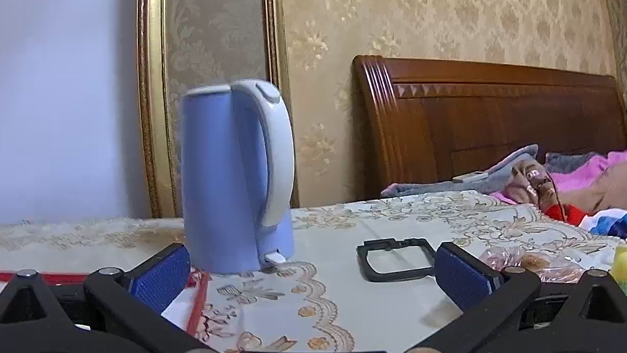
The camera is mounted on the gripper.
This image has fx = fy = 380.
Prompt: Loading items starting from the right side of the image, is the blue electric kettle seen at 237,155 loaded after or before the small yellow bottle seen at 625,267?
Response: after

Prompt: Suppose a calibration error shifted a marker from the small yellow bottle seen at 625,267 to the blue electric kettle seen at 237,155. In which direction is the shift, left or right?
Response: left

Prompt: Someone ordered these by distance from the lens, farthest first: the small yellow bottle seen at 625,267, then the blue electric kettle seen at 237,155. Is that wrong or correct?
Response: wrong

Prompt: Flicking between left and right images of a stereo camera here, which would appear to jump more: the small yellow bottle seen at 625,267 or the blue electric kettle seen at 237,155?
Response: the small yellow bottle

